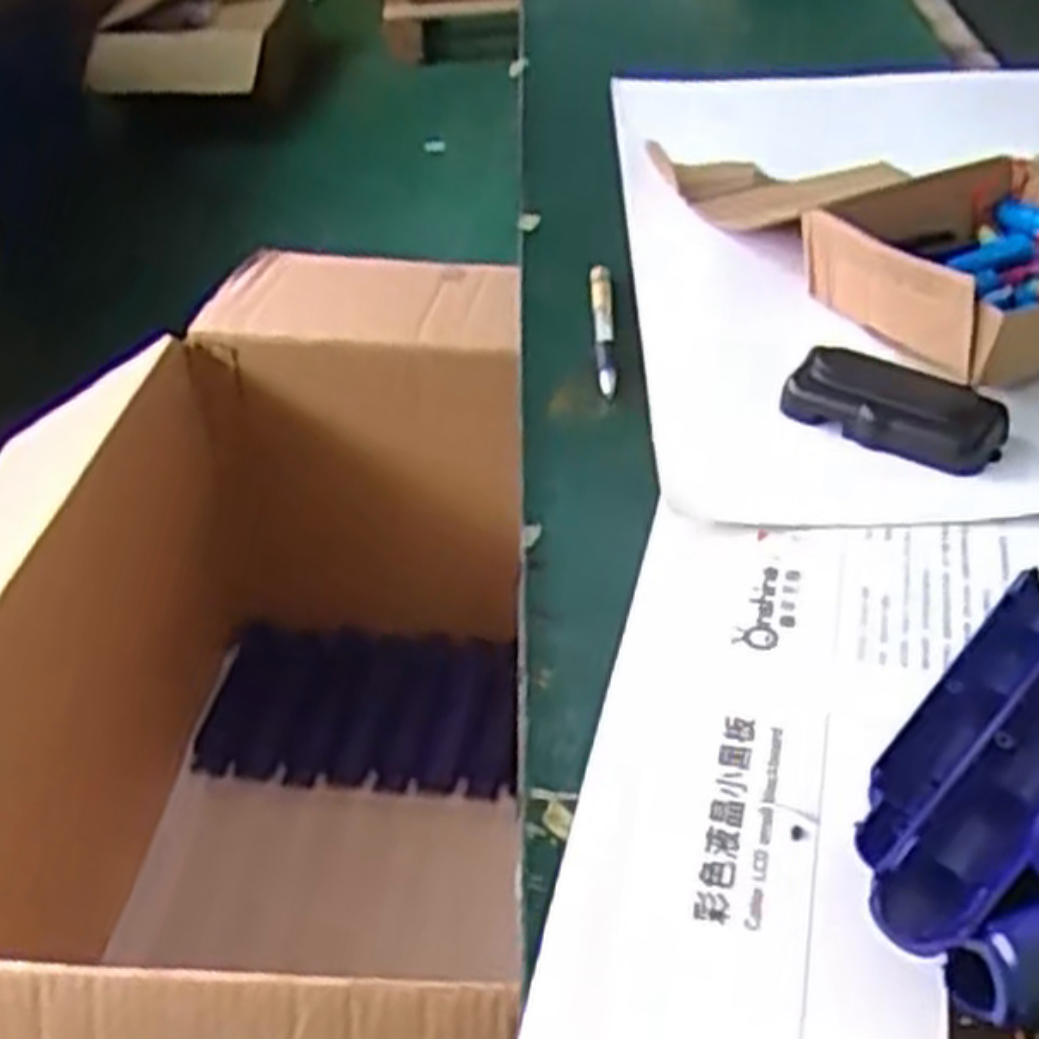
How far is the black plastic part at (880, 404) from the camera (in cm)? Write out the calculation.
Endpoints: (788, 376), (1004, 444)
Physical size ~ 11.2 cm
Size in pixels = sqrt((1004 - 788)**2 + (444 - 376)**2) = 226 px
Focal length ~ 1300 px
Distance from the camera = focal length * physical size / size in pixels = 1300 * 11.2 / 226 = 64.4 cm
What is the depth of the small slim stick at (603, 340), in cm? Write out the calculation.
Endpoints: (598, 265), (609, 400)
Physical size ~ 7.6 cm
Size in pixels = sqrt((609 - 598)**2 + (400 - 265)**2) = 135 px
Distance from the camera = focal length * physical size / size in pixels = 1300 * 7.6 / 135 = 73.2 cm
